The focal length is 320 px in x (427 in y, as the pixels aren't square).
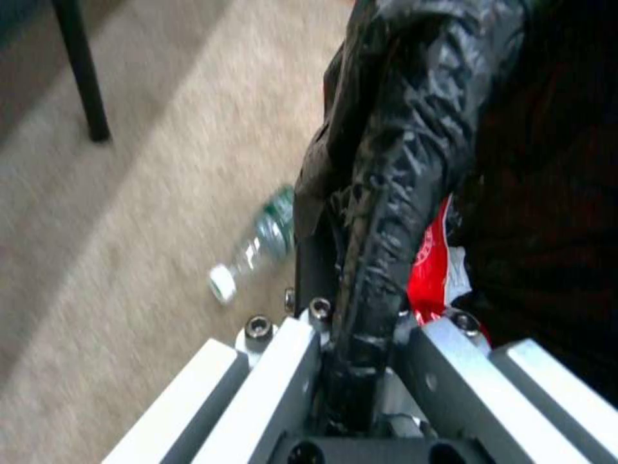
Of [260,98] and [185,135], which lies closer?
[185,135]

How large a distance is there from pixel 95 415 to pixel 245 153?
0.336 metres

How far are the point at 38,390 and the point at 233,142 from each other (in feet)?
1.138

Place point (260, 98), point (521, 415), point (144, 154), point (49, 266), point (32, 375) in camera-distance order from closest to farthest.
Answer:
1. point (521, 415)
2. point (32, 375)
3. point (49, 266)
4. point (144, 154)
5. point (260, 98)

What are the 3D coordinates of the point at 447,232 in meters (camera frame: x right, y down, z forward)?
(0.129, 0.002, 0.290)

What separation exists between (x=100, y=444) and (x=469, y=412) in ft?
1.190

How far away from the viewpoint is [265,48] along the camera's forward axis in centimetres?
66.7

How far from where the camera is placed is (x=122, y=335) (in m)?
0.355

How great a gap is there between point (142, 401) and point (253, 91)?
0.432 m

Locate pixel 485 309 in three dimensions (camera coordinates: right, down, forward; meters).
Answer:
(0.157, 0.052, 0.276)

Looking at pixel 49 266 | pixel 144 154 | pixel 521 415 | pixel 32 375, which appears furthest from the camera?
pixel 144 154

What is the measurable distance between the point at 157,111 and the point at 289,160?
8.72 inches

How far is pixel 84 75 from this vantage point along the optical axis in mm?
386

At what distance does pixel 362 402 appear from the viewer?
0.088 metres

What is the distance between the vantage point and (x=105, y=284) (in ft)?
1.224

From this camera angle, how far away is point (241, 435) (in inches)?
2.56

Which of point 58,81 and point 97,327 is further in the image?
point 58,81

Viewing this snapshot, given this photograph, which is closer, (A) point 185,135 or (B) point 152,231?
(B) point 152,231

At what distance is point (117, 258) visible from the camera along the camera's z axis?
0.390 meters

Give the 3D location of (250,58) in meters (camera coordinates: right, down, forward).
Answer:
(-0.117, -0.259, 0.636)

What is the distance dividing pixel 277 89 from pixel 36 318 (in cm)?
46.1

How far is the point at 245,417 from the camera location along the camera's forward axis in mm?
68

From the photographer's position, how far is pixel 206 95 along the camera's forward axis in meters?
0.556
